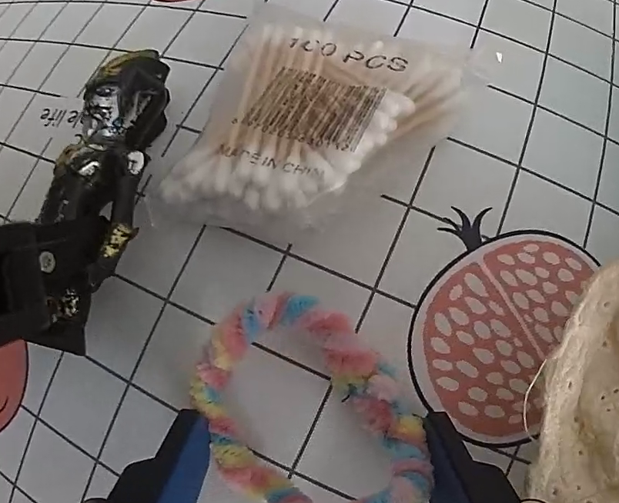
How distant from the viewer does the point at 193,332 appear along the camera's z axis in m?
0.143

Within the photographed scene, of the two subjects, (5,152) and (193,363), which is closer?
(193,363)

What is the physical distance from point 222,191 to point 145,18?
12.9cm

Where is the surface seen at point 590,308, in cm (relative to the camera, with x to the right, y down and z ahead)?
(6.1, 1.1, 9.0)

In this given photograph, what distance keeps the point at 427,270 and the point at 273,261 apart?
47mm

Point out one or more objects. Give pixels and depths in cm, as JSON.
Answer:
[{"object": "pastel scrunchie", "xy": [311, 424], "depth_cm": 13.0}]

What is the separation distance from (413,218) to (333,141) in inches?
1.62

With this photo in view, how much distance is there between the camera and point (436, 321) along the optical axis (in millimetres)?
135

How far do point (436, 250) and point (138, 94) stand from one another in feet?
0.354

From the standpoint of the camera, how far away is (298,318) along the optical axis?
0.438 ft

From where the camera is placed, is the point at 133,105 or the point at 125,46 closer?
the point at 133,105

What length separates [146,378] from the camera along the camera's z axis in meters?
0.140

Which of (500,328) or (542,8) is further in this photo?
(542,8)

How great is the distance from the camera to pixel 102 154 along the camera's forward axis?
0.436 ft

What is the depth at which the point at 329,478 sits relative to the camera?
4.90 inches

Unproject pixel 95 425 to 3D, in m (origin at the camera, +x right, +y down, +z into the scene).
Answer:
(-0.071, 0.056, 0.137)

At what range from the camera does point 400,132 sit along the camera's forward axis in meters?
0.130

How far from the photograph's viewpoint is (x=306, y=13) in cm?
18.0
